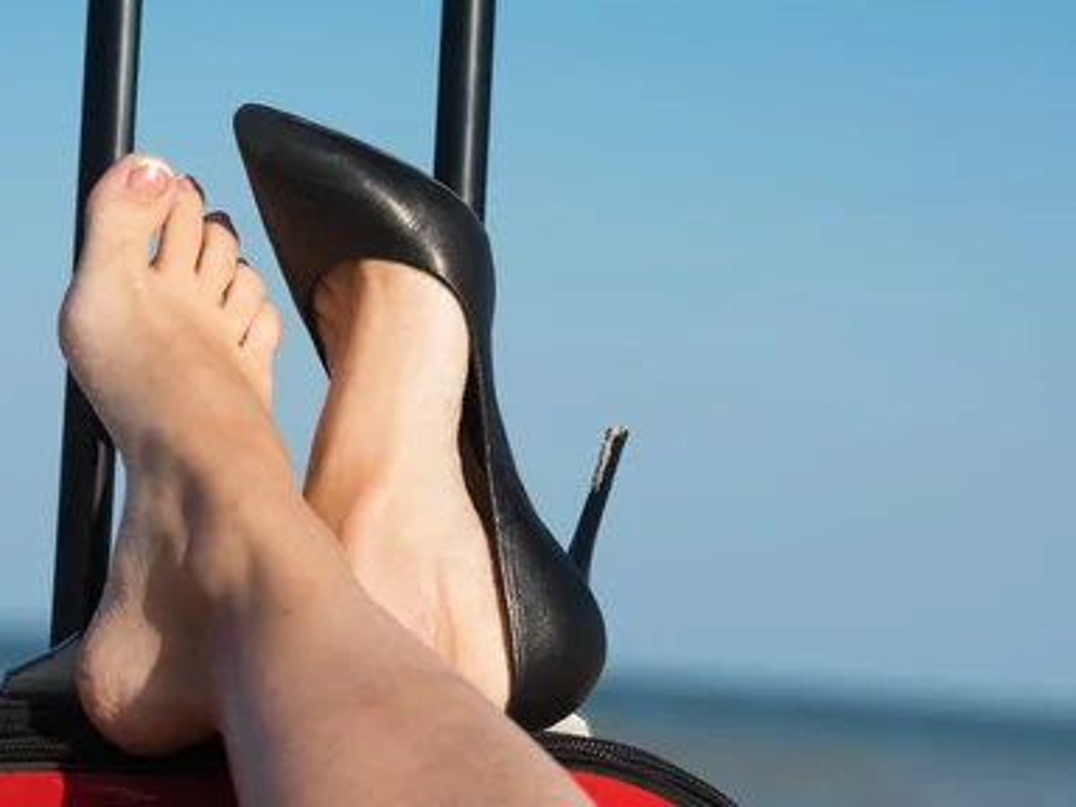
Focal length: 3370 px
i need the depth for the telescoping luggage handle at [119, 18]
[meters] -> 1.3
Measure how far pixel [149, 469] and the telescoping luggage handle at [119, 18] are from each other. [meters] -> 0.2
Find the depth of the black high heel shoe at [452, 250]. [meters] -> 1.3
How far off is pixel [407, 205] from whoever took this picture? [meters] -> 1.3
